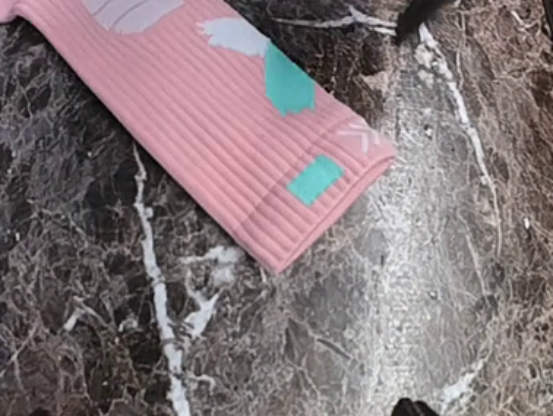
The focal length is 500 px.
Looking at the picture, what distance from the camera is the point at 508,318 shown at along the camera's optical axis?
0.745ft

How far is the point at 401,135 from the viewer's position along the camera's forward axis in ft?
0.797

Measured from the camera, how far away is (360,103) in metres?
0.244

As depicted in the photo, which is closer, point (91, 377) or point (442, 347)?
point (91, 377)

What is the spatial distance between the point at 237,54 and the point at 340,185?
7.9 centimetres

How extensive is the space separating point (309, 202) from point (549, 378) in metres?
0.155

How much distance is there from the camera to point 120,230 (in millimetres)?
212

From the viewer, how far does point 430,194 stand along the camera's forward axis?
0.237 meters

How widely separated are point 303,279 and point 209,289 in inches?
1.60

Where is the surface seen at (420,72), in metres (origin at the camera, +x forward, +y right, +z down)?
(0.254, 0.078, -0.070)

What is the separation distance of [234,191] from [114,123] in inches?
2.61

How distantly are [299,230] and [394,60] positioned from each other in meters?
0.109

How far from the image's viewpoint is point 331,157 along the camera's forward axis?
0.216 m

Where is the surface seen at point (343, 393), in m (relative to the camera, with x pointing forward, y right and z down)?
(0.208, 0.030, 0.080)

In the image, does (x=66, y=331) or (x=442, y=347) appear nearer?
(x=66, y=331)

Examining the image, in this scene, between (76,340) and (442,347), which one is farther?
(442,347)

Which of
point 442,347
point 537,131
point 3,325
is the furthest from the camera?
point 537,131

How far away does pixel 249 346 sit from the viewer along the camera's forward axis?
20.8 cm

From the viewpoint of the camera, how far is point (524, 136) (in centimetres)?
25.4

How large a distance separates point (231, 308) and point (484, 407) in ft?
0.427

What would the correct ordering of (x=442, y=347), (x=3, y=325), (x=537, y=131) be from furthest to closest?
(x=537, y=131)
(x=442, y=347)
(x=3, y=325)

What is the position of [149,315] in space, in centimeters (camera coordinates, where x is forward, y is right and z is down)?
(20.5, -5.3, 4.6)

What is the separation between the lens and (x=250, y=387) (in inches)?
8.01
